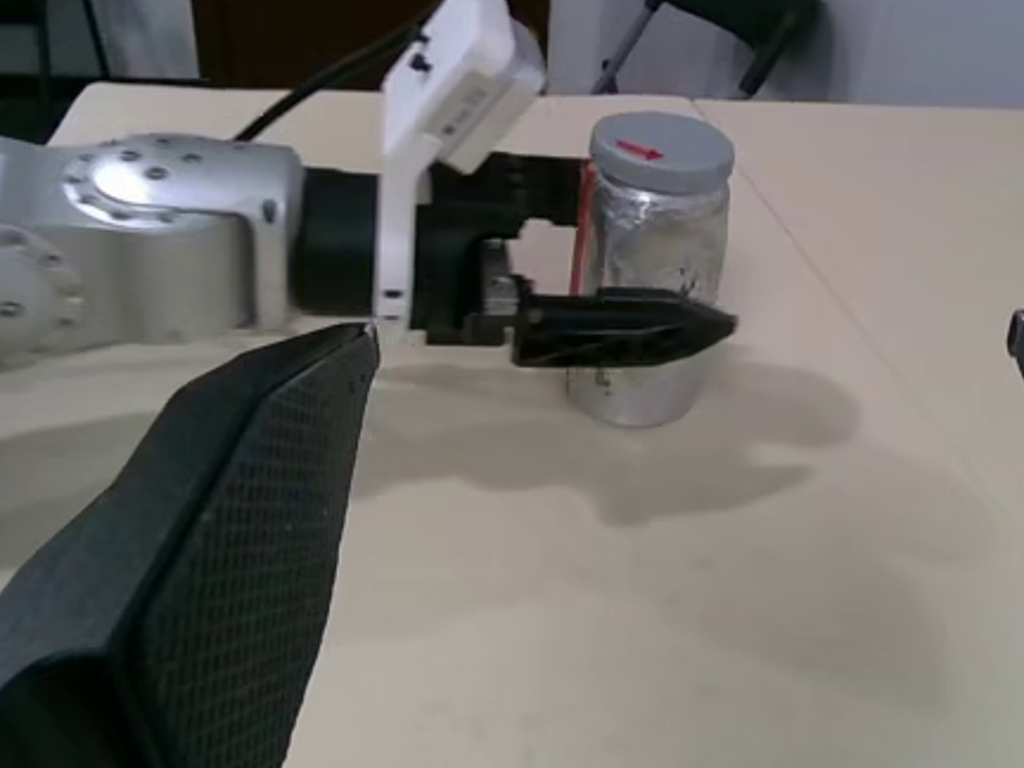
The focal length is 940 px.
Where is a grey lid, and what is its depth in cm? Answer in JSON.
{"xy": [676, 155], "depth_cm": 30.3}
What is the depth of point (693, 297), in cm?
32.6
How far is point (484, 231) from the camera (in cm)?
28.5
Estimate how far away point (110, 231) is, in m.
0.244
